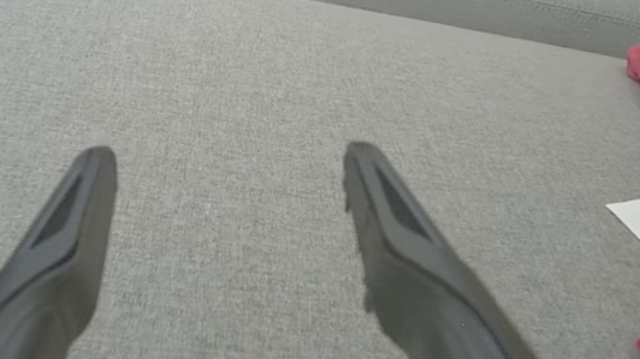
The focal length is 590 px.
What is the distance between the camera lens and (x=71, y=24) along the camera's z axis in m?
0.284

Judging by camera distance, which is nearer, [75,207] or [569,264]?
[75,207]

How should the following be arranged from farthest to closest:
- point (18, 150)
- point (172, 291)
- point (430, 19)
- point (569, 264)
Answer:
point (430, 19), point (569, 264), point (18, 150), point (172, 291)

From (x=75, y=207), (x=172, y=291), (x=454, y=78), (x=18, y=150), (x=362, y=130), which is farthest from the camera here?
(x=454, y=78)

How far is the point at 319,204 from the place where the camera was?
0.756ft

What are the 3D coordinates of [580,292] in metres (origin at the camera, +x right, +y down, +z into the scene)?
(0.094, 0.040, 0.236)

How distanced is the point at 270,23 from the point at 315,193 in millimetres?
147

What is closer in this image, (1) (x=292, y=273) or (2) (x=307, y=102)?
(1) (x=292, y=273)

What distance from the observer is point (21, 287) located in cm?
7.2

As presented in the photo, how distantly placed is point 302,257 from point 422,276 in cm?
13.3

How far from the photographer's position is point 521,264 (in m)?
0.239

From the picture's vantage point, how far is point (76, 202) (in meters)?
0.087

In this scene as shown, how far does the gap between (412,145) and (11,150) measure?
0.171m

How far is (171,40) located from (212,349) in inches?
6.89

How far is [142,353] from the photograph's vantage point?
16.9 cm

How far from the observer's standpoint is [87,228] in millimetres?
84

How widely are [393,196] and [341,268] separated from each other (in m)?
0.121

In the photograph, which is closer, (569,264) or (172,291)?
(172,291)

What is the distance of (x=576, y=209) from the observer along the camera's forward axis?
0.272 m

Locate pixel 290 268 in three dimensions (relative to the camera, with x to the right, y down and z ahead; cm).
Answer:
(-1.1, 3.0, 20.6)

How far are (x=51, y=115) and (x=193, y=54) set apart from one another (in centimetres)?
8.6

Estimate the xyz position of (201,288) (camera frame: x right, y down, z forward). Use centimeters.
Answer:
(-3.8, 3.5, 19.0)

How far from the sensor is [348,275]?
0.211 metres
